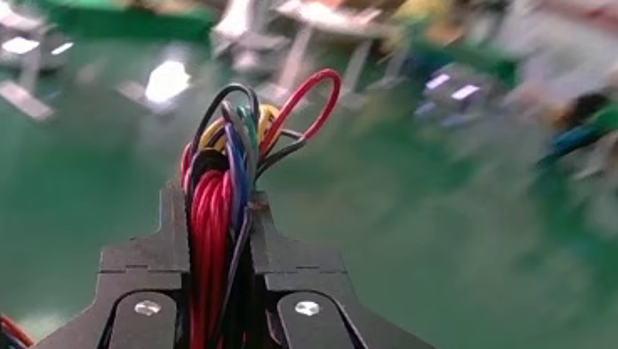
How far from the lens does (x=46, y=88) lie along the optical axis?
14.134 feet

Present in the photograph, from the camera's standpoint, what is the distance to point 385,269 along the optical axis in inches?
136.72

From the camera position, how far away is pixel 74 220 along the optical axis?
293.5 centimetres

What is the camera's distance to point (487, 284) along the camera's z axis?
3718mm

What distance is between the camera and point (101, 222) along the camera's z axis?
3022mm

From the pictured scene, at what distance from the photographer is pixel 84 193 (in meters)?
3.206

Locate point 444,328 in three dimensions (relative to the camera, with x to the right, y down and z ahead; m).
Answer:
(0.536, 0.635, 3.145)

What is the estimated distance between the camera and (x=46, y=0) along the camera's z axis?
3.401m

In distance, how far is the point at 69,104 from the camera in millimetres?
4162

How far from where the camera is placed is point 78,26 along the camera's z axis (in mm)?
3447
